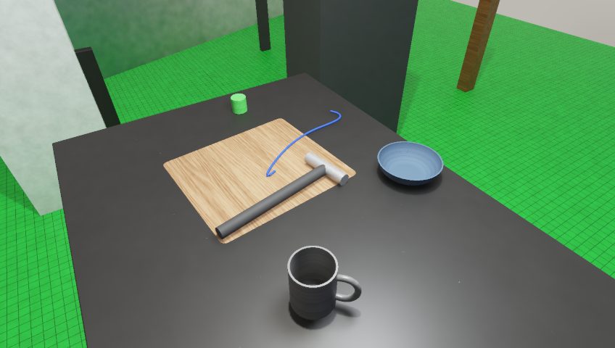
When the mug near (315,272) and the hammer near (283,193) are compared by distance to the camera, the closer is the mug.
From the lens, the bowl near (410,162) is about 83.8 cm away.
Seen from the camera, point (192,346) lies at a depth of 52.5 cm.
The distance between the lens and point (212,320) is 55.6 cm.
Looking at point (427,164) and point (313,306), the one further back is point (427,164).
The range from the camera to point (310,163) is 82.6 cm.
